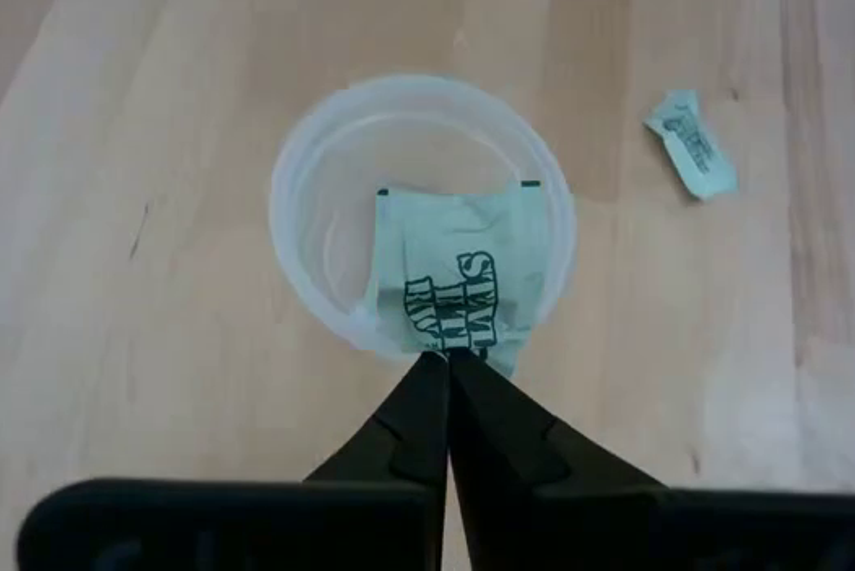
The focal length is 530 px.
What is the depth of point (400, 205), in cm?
10.4
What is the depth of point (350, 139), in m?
0.204
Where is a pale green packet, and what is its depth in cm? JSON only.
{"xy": [706, 171], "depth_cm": 26.6}
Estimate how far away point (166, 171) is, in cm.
22.5
